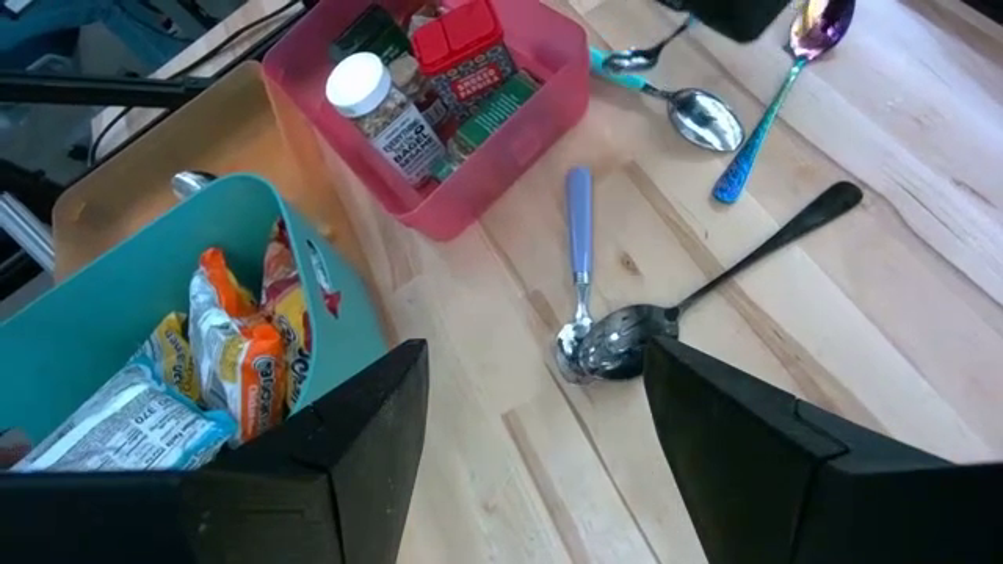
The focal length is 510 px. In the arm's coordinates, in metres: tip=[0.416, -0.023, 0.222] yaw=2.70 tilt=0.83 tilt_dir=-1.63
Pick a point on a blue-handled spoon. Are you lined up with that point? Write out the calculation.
Blue-handled spoon: pixel (579, 249)
Where the gripper would land, going straight down: (664, 449)
Offset right in the picture: about -0.041 m
Offset up in the picture: about 0.134 m
Picture right, in the arm's axes = (cos(yaw), sin(yaw)) = (cos(2.70), sin(2.70)) = (-0.904, 0.427)
Picture up, in the arm's axes = (-sin(yaw), cos(yaw)) = (-0.427, -0.904)
Move = offset right * picture right + offset up * picture up = -0.041 * (-0.904, 0.427) + 0.134 * (-0.427, -0.904) = (-0.020, -0.139) m
Goal = tip + move = (0.416, -0.023) + (-0.020, -0.139) = (0.396, -0.162) m
Length of the move = sqrt((-0.020)^2 + (-0.139)^2) = 0.140 m
Lined up (within 0.02 m)? 0.140 >= 0.02, so no
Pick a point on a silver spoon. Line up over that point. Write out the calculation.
Silver spoon: pixel (688, 107)
Where the gripper would land, going straight down: (664, 449)
Offset right in the picture: about 0.046 m
Offset up in the picture: about 0.234 m
Picture right, in the arm's axes = (cos(yaw), sin(yaw)) = (cos(2.70), sin(2.70)) = (-0.904, 0.427)
Picture up, in the arm's axes = (-sin(yaw), cos(yaw)) = (-0.427, -0.904)
Move = offset right * picture right + offset up * picture up = 0.046 * (-0.904, 0.427) + 0.234 * (-0.427, -0.904) = (-0.142, -0.192) m
Goal = tip + move = (0.416, -0.023) + (-0.142, -0.192) = (0.274, -0.215) m
Length of the move = sqrt((-0.142)^2 + (-0.192)^2) = 0.239 m
Lined up before the move (within 0.02 m)? 0.239 >= 0.02, so no
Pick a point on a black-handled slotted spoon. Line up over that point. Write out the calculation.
Black-handled slotted spoon: pixel (713, 282)
Where the gripper would land, going straight down: (664, 449)
Offset right in the picture: about 0.043 m
Offset up in the picture: about 0.101 m
Picture right, in the arm's axes = (cos(yaw), sin(yaw)) = (cos(2.70), sin(2.70)) = (-0.904, 0.427)
Picture up, in the arm's axes = (-sin(yaw), cos(yaw)) = (-0.427, -0.904)
Move = offset right * picture right + offset up * picture up = 0.043 * (-0.904, 0.427) + 0.101 * (-0.427, -0.904) = (-0.082, -0.073) m
Goal = tip + move = (0.416, -0.023) + (-0.082, -0.073) = (0.334, -0.096) m
Length of the move = sqrt((-0.082)^2 + (-0.073)^2) = 0.110 m
Lined up before the move (within 0.02 m)? 0.110 >= 0.02, so no
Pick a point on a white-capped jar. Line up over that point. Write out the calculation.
White-capped jar: pixel (384, 116)
Where the gripper would land, going straight down: (664, 449)
Offset right in the picture: about -0.150 m
Offset up in the picture: about 0.218 m
Picture right, in the arm's axes = (cos(yaw), sin(yaw)) = (cos(2.70), sin(2.70)) = (-0.904, 0.427)
Picture up, in the arm's axes = (-sin(yaw), cos(yaw)) = (-0.427, -0.904)
Move = offset right * picture right + offset up * picture up = -0.150 * (-0.904, 0.427) + 0.218 * (-0.427, -0.904) = (0.043, -0.261) m
Goal = tip + move = (0.416, -0.023) + (0.043, -0.261) = (0.459, -0.284) m
Length of the move = sqrt(0.043^2 + (-0.261)^2) = 0.265 m
Lined up before the move (within 0.02 m)? 0.265 >= 0.02, so no
